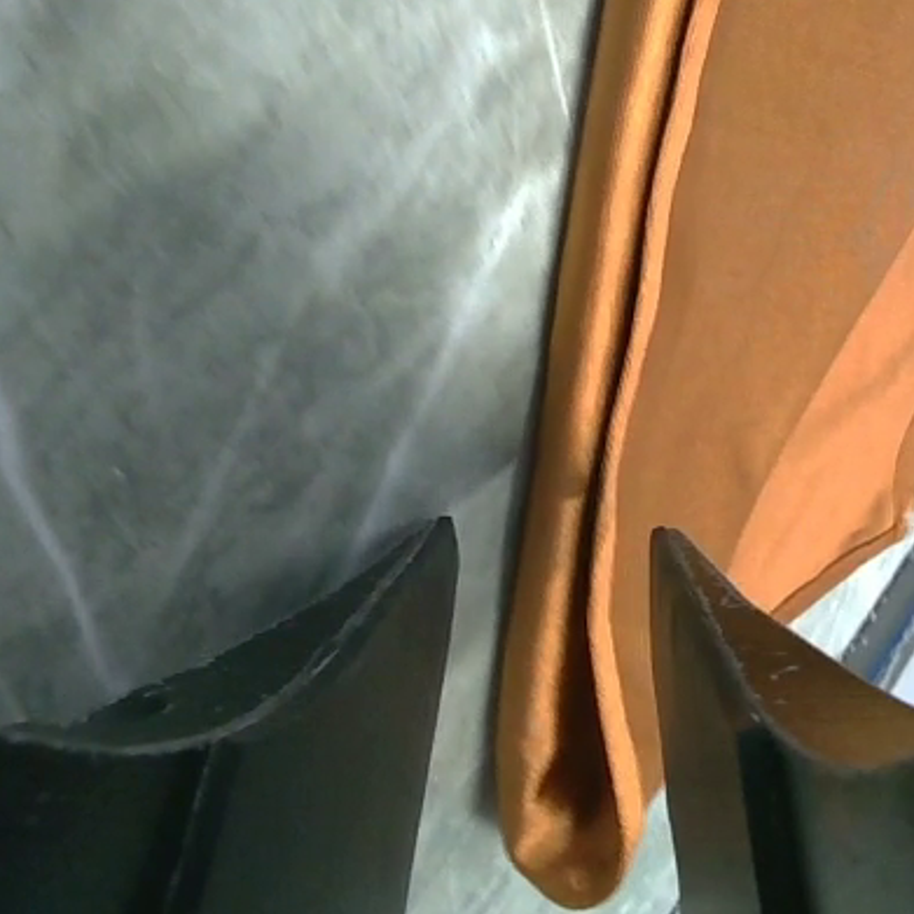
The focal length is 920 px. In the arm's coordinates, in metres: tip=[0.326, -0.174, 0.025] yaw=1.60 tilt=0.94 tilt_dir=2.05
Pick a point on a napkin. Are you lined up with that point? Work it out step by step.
Napkin: pixel (821, 223)
Where the gripper would land if lowered vertically: (477, 510)
Gap right in the picture: about 0.108 m
Gap up in the picture: about 0.028 m
Picture right, in the arm's axes = (cos(yaw), sin(yaw)) = (cos(1.60), sin(1.60)) = (-0.029, 1.000)
Picture up, in the arm's axes = (-sin(yaw), cos(yaw)) = (-1.000, -0.029)
Move = gap right * picture right + gap up * picture up = 0.108 * (-0.029, 1.000) + 0.028 * (-1.000, -0.029) = (-0.031, 0.107) m
New position = tip + move = (0.326, -0.174) + (-0.031, 0.107) = (0.295, -0.067) m
Distance to move = sqrt((-0.031)^2 + 0.107^2) = 0.111 m
Lined up (within 0.02 m)? 0.111 >= 0.02, so no
